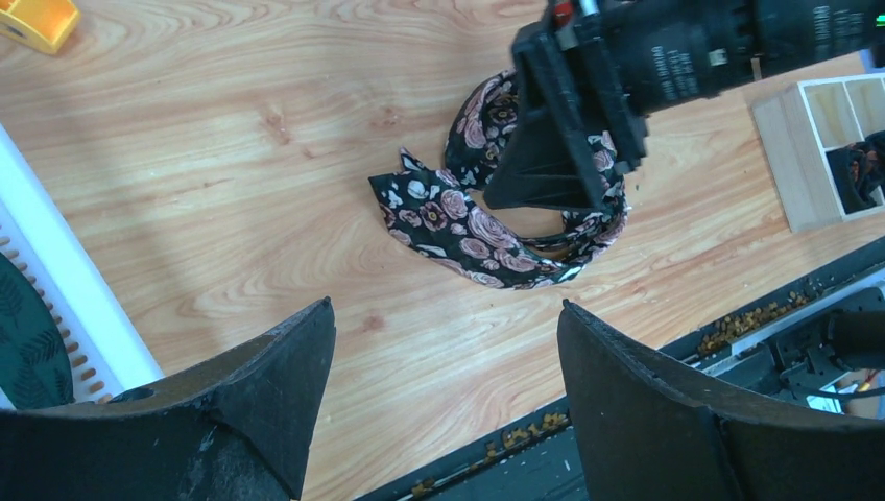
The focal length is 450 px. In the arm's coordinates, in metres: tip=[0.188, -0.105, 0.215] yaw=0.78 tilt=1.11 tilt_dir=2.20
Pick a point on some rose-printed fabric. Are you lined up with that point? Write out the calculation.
Rose-printed fabric: pixel (437, 221)
Spot straight below the gripper: (362, 327)
Offset right in the picture ≈ 0.045 m
Offset up in the picture ≈ 0.077 m
Picture right, in the arm's axes = (cos(yaw), sin(yaw)) = (cos(0.78), sin(0.78)) = (0.711, 0.703)
Picture up, in the arm's axes = (-sin(yaw), cos(yaw)) = (-0.703, 0.711)
Move = offset right * picture right + offset up * picture up = 0.045 * (0.711, 0.703) + 0.077 * (-0.703, 0.711) = (-0.022, 0.086) m
New position = tip + move = (0.188, -0.105) + (-0.022, 0.086) = (0.166, -0.019) m
Distance to move = sqrt((-0.022)^2 + 0.086^2) = 0.089 m
Lined up (within 0.02 m)? 0.089 >= 0.02, so no
